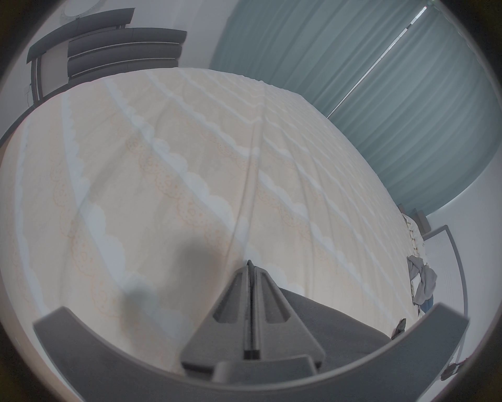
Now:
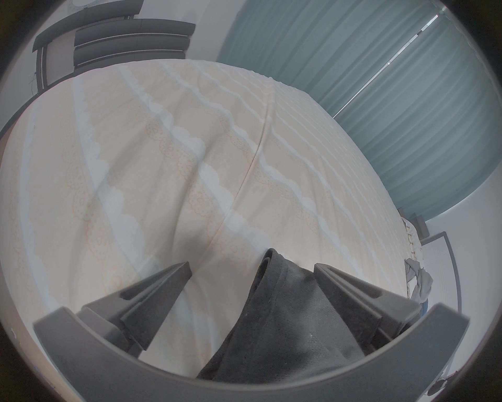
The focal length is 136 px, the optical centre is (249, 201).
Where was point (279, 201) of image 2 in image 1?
[265, 210]
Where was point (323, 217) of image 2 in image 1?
[315, 222]
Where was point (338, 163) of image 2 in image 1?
[333, 163]
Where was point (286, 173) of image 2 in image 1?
[273, 179]
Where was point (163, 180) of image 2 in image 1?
[142, 196]
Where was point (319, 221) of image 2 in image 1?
[310, 227]
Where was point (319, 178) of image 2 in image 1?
[312, 181]
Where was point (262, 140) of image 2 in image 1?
[248, 146]
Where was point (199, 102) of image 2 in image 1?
[183, 111]
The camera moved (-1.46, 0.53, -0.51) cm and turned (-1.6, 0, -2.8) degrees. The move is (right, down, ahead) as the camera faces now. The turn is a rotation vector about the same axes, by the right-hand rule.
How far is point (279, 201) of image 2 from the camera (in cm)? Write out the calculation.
Same point in image 1: (265, 210)
Lens distortion: small
Without the rotation = (265, 210) rotated by (1.6, 0, 2.8) degrees = (265, 207)
Shift in x = 265 - 279 = -14 px
Pixels from centre = 265 - 249 = 16 px
Depth = (focal length * move right - pixels from centre * move ahead) / shift = (136 * (-1.46) - 16 * (-0.51)) / (-14) = (-198.56 - (-8.16)) / (-14) = -190.4 / (-14) = 13.6 cm
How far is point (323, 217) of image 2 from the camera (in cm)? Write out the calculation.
Same point in image 1: (315, 222)
Lens distortion: too large to triangulate
Depth ≈ 15.8 cm
